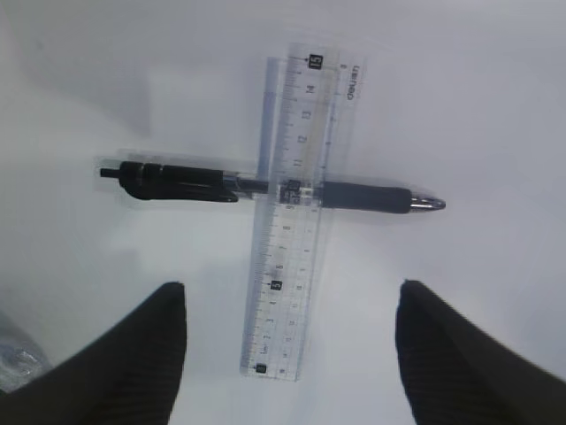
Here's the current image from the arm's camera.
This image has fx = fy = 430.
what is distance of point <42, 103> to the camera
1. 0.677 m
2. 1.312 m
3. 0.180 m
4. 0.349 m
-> 3
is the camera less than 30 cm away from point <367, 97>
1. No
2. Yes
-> 2
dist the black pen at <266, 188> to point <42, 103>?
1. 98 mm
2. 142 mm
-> 1
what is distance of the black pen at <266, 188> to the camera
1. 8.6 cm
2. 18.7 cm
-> 2
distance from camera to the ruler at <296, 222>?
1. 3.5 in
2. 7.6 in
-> 2
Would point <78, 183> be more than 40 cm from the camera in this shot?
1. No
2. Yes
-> 1
